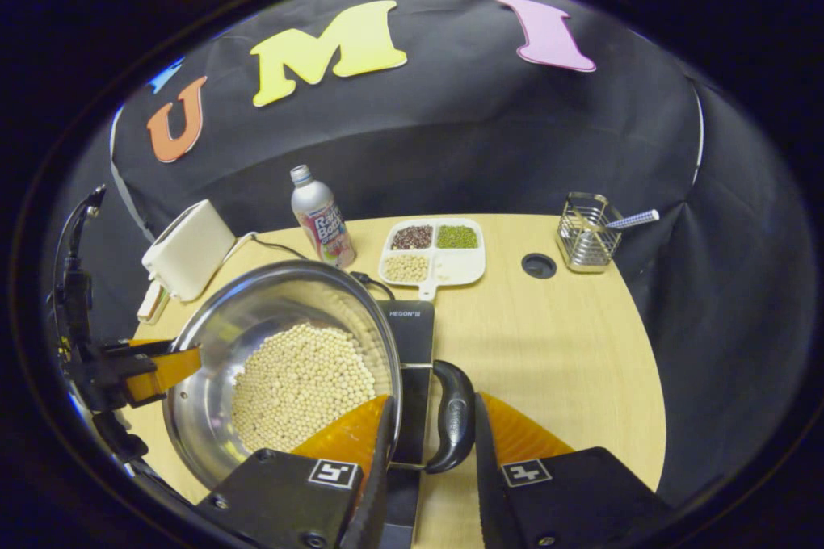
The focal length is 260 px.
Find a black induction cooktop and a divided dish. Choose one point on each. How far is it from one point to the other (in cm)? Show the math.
Black induction cooktop: at (412, 348), depth ≈ 25.2 cm
Divided dish: at (435, 250), depth ≈ 39.2 cm
Gap across the image ≈ 14.0 cm
Depth gap = 39.2 - 25.2 = 14.0 cm
Straight-line distance = √(gap across the image² + depth gap²) = √(14.0² + 14.0²) = 19.8 cm
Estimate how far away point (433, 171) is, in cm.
50.2
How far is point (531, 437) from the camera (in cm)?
8.6
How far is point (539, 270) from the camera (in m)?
0.348
